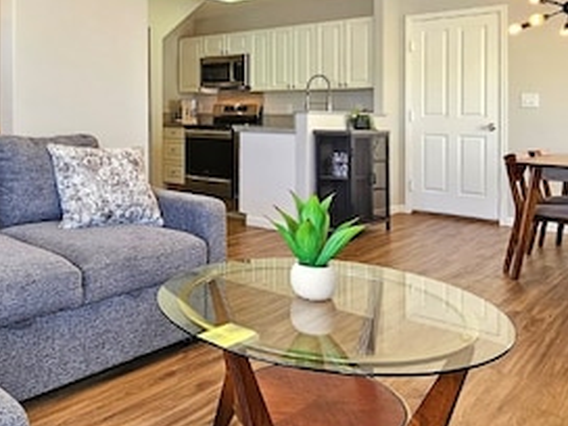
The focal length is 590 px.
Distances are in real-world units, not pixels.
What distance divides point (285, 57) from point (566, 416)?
523cm

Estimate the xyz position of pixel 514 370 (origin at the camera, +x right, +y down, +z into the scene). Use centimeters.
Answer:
(85, 60, 263)

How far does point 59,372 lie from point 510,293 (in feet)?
8.66

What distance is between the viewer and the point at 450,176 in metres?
6.30

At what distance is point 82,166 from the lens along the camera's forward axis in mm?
2631

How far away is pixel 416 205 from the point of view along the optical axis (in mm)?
6537

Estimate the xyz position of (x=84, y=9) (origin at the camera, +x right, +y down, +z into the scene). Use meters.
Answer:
(-1.37, -1.40, 3.80)

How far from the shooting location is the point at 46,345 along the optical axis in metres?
2.00

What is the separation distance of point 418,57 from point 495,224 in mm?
1771

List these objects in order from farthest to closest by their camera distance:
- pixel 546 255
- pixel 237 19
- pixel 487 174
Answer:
pixel 237 19 → pixel 487 174 → pixel 546 255

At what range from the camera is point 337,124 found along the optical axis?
17.8 feet

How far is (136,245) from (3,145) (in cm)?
86

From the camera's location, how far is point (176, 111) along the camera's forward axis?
25.5 ft

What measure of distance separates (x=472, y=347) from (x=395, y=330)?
0.59ft

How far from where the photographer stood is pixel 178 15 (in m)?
6.25

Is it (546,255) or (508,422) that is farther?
(546,255)

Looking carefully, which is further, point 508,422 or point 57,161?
point 57,161

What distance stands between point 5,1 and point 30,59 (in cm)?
40

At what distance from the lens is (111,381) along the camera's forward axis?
2215 mm

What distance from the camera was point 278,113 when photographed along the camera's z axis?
733cm

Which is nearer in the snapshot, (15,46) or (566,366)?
(566,366)

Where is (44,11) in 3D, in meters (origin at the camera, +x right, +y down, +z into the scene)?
(-1.55, -1.31, 3.53)

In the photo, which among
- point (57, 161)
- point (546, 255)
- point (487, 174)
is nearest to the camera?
point (57, 161)
